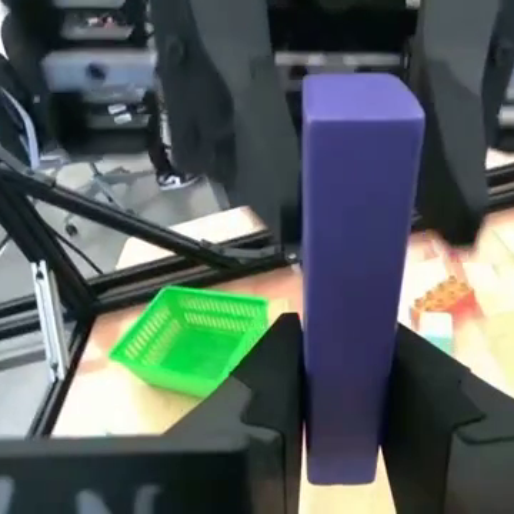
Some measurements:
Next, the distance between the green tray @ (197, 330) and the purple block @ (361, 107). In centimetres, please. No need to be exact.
52 cm
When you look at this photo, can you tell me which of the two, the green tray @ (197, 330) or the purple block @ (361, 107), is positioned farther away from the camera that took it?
the green tray
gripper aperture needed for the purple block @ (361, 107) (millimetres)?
15 mm
